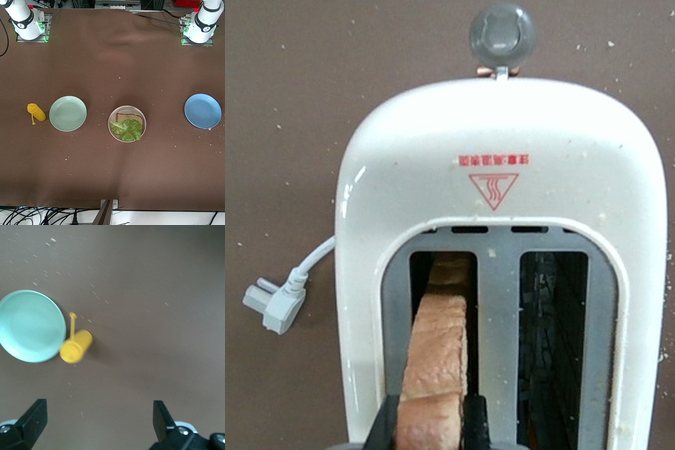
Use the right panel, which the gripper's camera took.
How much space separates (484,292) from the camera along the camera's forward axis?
0.599 feet

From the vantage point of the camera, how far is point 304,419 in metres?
0.380

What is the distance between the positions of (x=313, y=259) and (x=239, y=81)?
129mm

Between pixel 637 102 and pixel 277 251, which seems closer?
pixel 637 102

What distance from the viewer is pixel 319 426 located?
0.381 m

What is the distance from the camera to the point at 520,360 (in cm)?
19.5

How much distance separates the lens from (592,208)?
168 mm

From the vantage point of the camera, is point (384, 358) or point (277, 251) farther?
point (277, 251)

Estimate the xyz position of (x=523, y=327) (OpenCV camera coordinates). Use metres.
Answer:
(0.030, 0.042, 0.195)

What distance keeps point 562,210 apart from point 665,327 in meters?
0.226

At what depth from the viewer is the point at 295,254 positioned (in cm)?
35.0

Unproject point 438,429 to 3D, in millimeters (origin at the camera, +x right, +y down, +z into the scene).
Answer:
(-3, 54, 126)

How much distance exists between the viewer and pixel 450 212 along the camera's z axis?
0.561 ft

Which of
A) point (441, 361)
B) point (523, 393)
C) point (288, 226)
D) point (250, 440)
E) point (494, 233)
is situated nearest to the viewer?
point (441, 361)

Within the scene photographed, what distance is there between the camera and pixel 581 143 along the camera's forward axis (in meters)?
0.163

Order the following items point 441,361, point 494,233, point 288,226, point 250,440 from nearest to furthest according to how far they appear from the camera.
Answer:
point 441,361
point 494,233
point 288,226
point 250,440

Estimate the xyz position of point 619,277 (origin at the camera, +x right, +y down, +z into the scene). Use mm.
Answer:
(62, 19, 173)

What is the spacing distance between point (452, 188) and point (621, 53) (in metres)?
0.200

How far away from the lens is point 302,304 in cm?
35.7

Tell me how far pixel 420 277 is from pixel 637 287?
8.4cm

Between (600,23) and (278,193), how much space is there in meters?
0.242

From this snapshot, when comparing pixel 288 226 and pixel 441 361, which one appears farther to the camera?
pixel 288 226

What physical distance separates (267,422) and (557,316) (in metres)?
0.293
